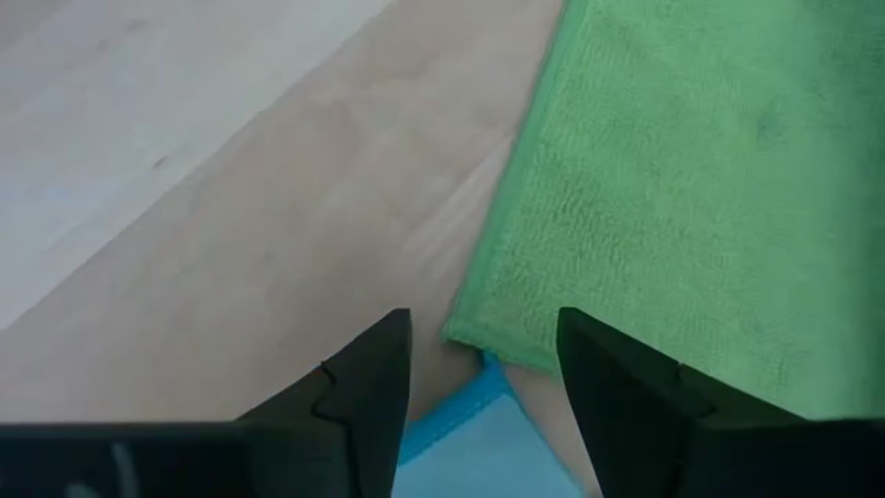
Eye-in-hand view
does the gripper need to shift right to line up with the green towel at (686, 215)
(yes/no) Yes.
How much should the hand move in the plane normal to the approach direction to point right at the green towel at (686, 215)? Right: 2.4 inches, up: 0.8 inches.
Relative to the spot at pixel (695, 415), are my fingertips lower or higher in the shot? Higher.
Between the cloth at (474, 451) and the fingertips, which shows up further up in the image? The fingertips.
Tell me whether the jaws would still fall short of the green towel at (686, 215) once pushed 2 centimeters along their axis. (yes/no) Yes.
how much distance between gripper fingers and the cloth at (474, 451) 1.1 inches.
